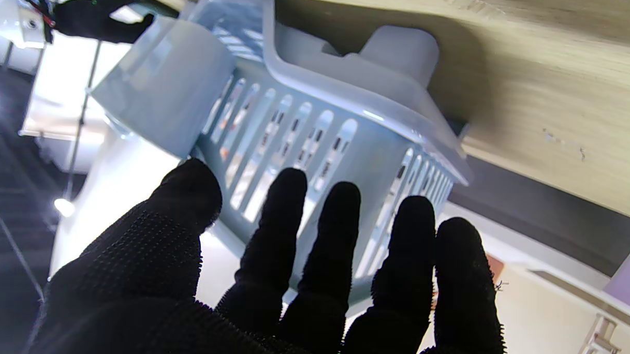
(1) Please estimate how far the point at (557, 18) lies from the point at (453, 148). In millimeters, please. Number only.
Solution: 117
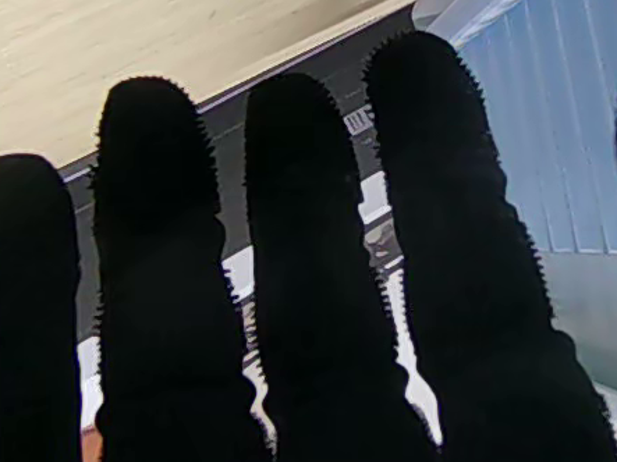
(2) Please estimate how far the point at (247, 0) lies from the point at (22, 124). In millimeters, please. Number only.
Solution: 119
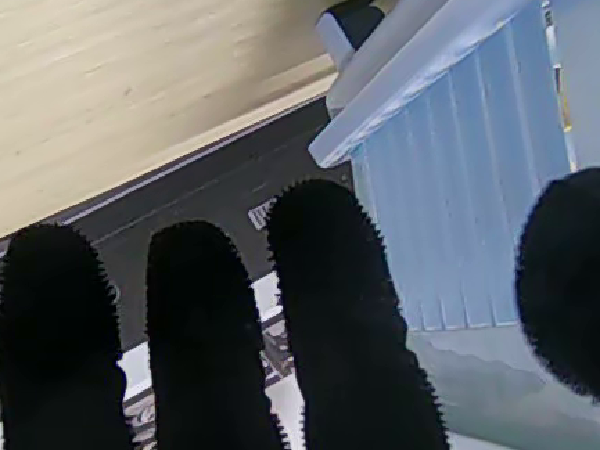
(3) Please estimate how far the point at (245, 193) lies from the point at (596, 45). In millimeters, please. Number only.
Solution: 384
